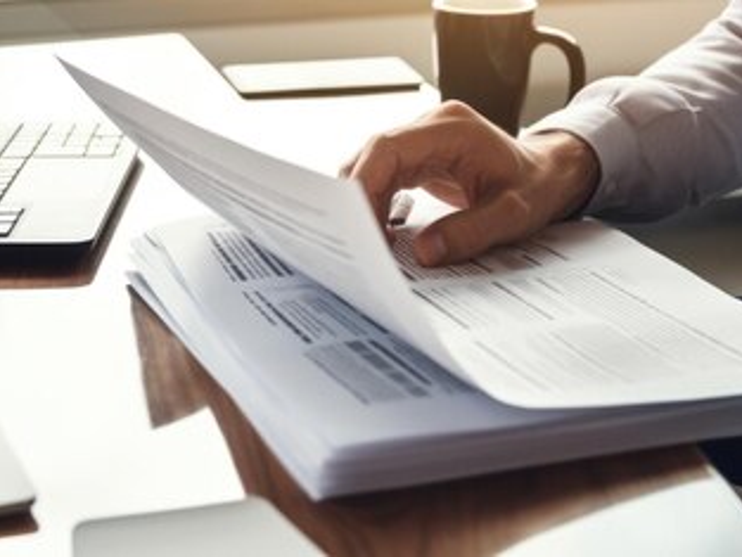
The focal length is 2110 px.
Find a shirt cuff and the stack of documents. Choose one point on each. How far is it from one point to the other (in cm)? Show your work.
Shirt cuff: pixel (603, 145), depth ≈ 154.2 cm
Stack of documents: pixel (446, 328), depth ≈ 122.5 cm
Offset in the image plane ≈ 18.3 cm
Depth offset = 154.2 - 122.5 = 31.7 cm
Straight-line distance = √(offset in the image plane² + depth offset²) = √(18.3² + 31.7²) = 36.6 cm
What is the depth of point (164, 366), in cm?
125.7
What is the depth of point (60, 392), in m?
1.224
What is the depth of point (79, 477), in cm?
113.4
